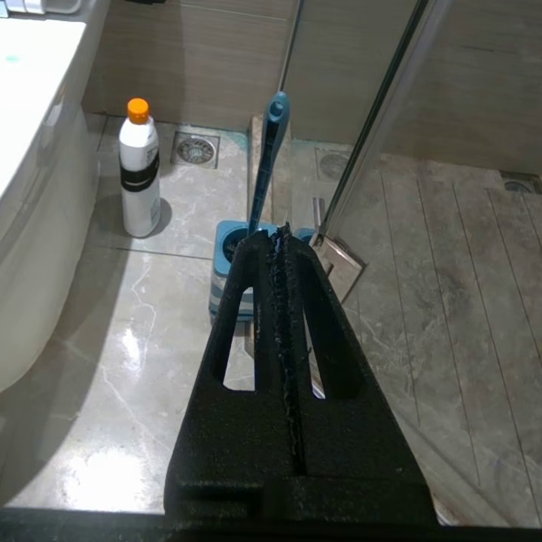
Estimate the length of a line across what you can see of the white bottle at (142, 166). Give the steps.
Actual size ≈ 5.7 cm
Endpoints: (120, 168), (158, 166)
Size in the image = √((158 - 120)² + (168 - 166)²) = 38 px
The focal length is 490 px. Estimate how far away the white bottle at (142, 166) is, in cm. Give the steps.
Depth = focal length · actual size / size in the image = 490 · 5.7 / 38 = 73.5 cm
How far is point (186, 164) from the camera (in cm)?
95.0
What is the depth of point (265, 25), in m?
0.853
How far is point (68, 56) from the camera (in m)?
0.503
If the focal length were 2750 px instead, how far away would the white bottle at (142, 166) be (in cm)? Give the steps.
Depth = focal length · actual size / size in the image = 2750 · 5.7 / 38 = 412.5 cm
